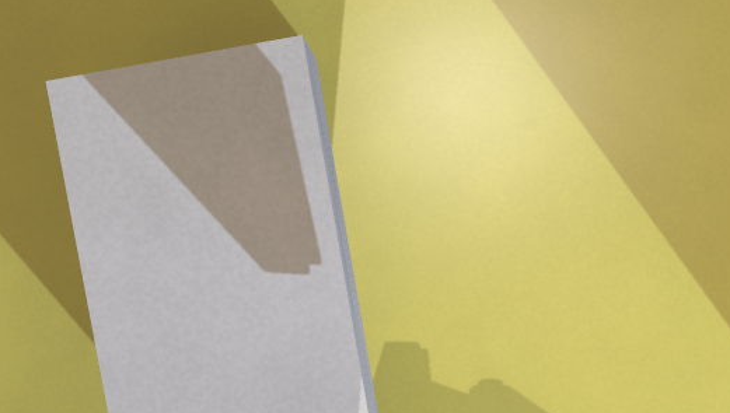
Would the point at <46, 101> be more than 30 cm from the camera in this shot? No
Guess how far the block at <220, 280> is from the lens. 0.135 m
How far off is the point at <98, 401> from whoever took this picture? 0.192 m
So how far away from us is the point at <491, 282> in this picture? 0.191 m
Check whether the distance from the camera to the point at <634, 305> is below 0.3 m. Yes
